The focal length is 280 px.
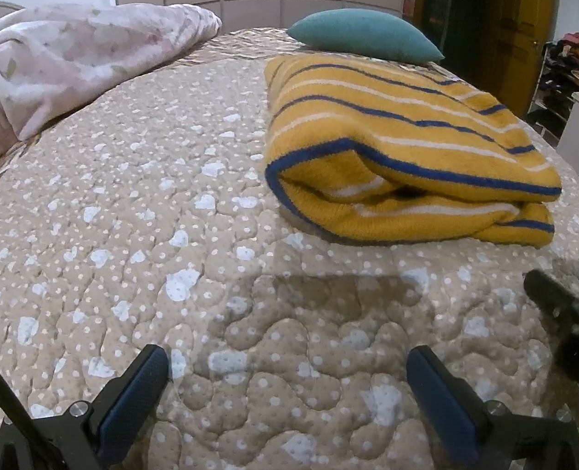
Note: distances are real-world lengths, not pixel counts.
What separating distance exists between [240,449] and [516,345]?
0.141 metres

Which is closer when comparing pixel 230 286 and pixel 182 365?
pixel 182 365

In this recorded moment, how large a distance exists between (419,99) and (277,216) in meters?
0.127

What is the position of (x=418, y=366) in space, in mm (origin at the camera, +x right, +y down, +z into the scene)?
(49, 48, 91)

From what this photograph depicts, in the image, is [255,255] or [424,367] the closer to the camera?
[424,367]

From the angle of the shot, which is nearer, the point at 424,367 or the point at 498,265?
the point at 424,367

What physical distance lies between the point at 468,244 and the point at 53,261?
0.267 m

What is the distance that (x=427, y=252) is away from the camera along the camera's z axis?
0.148 metres

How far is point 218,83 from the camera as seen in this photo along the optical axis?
1.263 ft

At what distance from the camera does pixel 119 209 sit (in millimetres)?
173

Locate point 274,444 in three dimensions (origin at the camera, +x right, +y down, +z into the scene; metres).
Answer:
(-0.005, 0.074, 0.081)

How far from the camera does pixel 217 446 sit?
0.257 ft

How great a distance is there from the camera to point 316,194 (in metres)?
0.133

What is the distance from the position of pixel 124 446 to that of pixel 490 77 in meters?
3.137

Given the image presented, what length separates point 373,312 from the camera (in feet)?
0.398

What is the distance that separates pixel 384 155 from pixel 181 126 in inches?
8.89

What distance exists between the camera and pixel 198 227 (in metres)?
0.158

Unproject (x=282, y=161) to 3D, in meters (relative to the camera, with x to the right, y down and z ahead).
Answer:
(-0.003, -0.032, 0.123)

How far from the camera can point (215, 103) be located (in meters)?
0.313

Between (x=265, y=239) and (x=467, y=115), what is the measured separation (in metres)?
0.171

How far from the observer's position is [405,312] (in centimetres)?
12.1

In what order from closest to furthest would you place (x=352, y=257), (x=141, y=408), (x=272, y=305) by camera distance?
(x=141, y=408), (x=272, y=305), (x=352, y=257)

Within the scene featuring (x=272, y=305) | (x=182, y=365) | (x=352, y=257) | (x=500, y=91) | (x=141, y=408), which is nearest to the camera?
(x=141, y=408)
